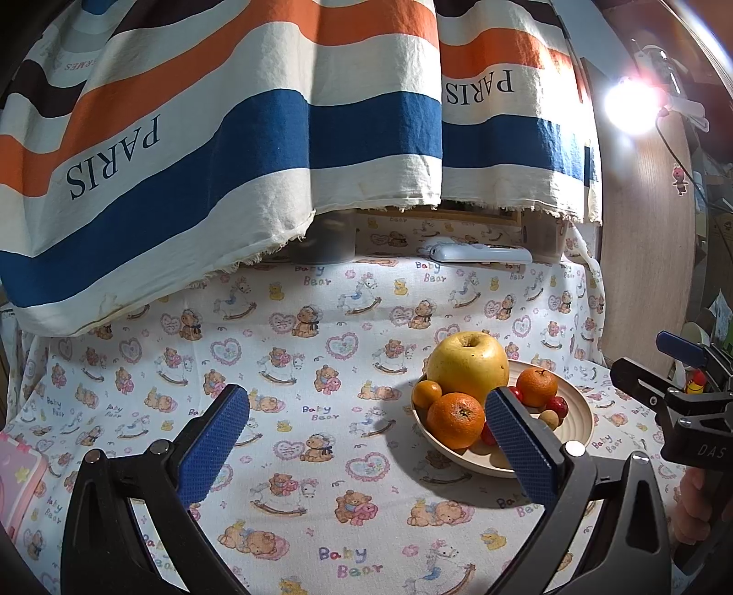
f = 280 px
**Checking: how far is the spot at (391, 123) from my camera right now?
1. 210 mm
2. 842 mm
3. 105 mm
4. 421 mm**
1.

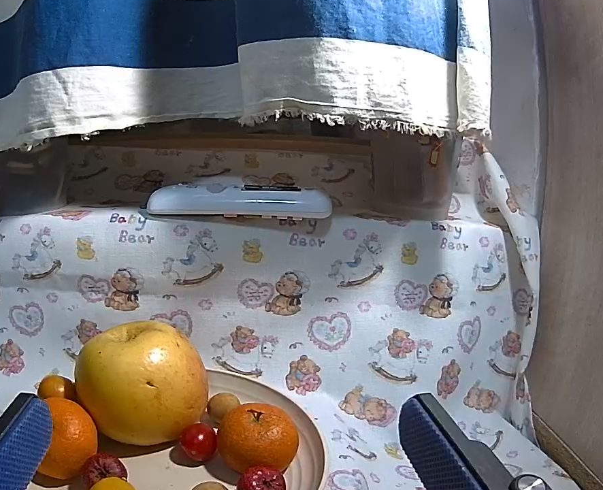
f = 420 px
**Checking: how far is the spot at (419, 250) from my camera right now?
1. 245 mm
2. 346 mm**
2.

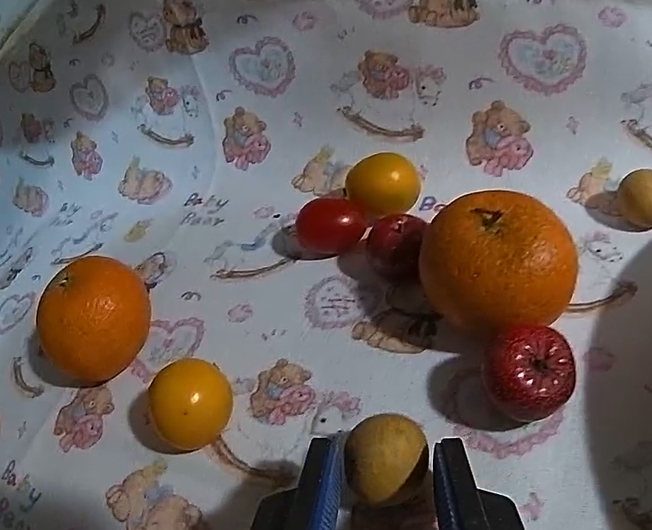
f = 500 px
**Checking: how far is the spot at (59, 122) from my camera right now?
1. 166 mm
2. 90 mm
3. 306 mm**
3.

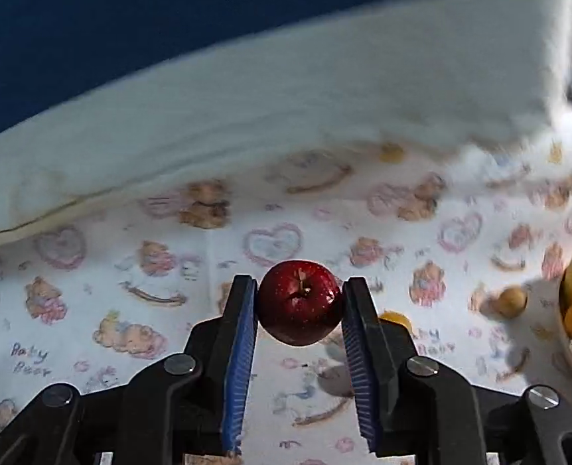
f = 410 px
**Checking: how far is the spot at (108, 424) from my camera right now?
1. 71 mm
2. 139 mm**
1.

